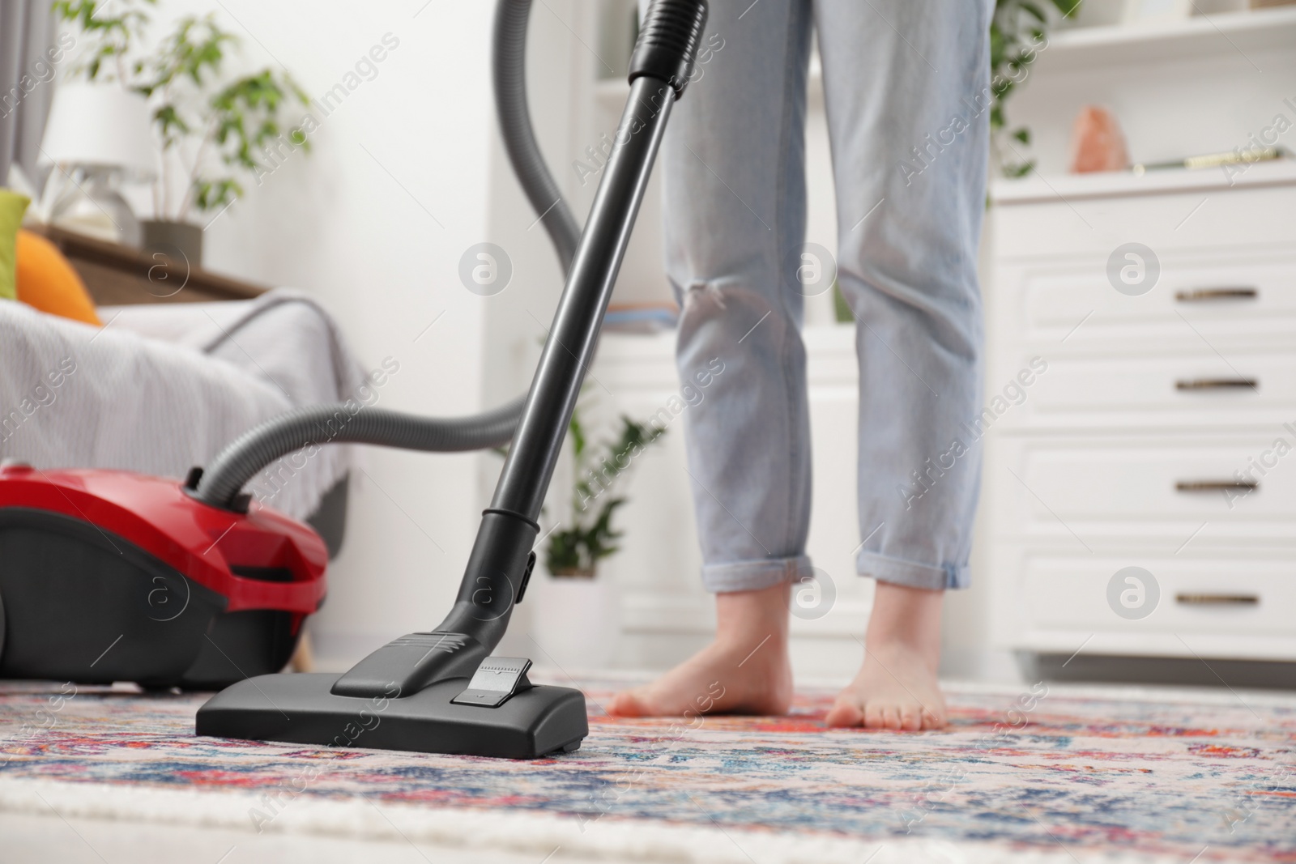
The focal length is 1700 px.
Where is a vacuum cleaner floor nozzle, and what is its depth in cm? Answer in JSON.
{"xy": [395, 717], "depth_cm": 119.4}
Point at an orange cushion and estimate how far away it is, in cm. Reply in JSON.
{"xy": [51, 280], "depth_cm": 263.3}
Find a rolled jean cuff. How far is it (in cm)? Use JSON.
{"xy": [911, 572], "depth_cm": 159.1}
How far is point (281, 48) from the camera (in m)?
3.861
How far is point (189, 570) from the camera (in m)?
1.584
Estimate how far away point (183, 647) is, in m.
1.612
